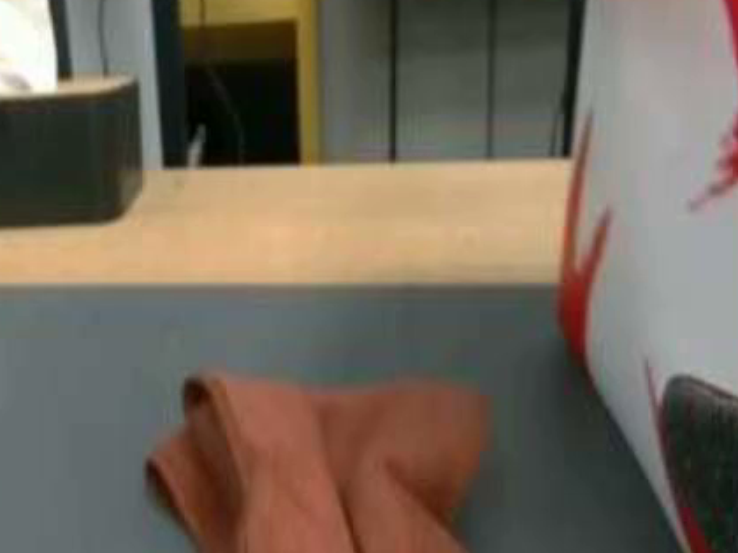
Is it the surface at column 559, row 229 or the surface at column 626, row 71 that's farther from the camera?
The surface at column 559, row 229.

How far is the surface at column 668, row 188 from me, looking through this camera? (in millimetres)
Approximately 302mm.

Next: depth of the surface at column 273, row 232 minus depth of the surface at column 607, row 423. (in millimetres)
Approximately 231mm.

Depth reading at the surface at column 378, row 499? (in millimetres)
Approximately 266mm.

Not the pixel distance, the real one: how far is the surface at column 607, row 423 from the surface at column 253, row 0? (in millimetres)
Approximately 1962mm.

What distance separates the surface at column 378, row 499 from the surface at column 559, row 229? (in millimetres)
Approximately 372mm.

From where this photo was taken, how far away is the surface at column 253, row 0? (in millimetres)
Approximately 2220mm.

